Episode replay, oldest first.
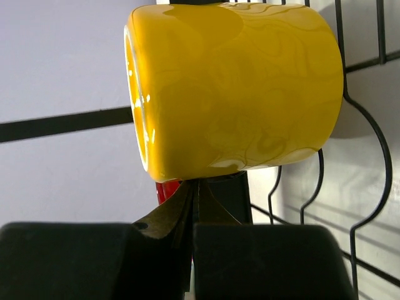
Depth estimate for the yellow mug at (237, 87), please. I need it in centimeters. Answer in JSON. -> {"estimate_cm": 9.3}
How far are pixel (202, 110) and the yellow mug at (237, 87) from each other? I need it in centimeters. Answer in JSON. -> {"estimate_cm": 1.6}
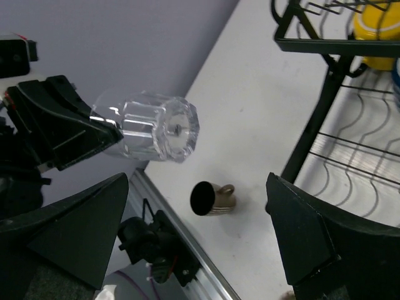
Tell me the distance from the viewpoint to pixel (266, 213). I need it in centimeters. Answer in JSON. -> {"estimate_cm": 47.7}
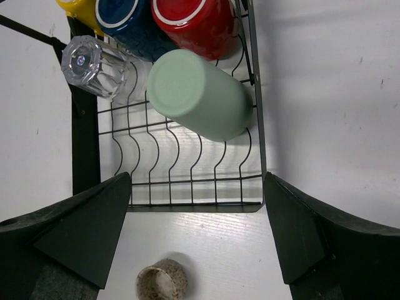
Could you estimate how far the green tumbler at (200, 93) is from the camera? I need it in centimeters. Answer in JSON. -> {"estimate_cm": 20.4}
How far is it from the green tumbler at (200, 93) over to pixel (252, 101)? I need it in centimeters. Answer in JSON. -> {"estimate_cm": 13.8}
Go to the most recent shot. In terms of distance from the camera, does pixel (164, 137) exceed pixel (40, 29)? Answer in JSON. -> {"estimate": false}
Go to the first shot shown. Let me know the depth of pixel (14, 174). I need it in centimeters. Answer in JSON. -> {"estimate_cm": 53.9}
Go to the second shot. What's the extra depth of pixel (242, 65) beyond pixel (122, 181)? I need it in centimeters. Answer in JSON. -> {"estimate_cm": 48.3}
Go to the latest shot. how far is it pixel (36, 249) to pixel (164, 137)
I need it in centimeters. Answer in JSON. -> {"estimate_cm": 32.1}
